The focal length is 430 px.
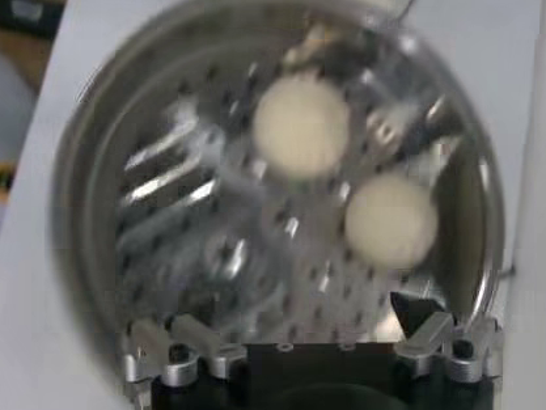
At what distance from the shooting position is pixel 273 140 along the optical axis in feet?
1.029

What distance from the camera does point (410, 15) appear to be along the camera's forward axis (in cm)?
55.1

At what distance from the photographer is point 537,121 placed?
572 millimetres

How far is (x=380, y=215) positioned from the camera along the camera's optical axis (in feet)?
1.032

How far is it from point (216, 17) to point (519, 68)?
475 millimetres

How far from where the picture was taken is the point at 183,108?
1.098 feet

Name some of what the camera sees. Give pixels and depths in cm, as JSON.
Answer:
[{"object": "steamer", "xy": [159, 197], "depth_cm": 32.3}]

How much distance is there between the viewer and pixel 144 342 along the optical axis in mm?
166

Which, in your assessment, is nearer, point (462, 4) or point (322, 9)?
point (322, 9)

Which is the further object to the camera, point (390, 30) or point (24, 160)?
point (24, 160)

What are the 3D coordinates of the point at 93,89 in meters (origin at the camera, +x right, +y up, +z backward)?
(-0.104, 0.067, -0.253)

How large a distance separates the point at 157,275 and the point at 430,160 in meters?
0.229

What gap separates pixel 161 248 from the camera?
12.57 inches

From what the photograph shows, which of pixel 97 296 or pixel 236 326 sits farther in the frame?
pixel 236 326

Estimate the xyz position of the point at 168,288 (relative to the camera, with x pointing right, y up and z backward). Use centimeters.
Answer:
(-7.6, -6.1, -31.7)

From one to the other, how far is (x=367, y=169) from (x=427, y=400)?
0.243 metres

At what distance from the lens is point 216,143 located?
1.107 feet

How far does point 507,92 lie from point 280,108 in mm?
413
